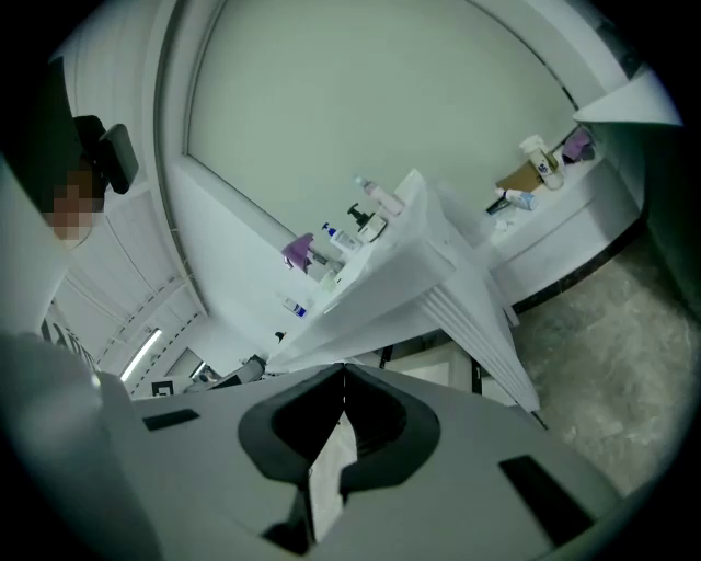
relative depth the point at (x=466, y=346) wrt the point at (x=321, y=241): -77.7 centimetres
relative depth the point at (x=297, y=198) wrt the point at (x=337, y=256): -17.4 centimetres
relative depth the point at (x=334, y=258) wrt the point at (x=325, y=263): 30.4 centimetres
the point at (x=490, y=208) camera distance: 54.2 centimetres
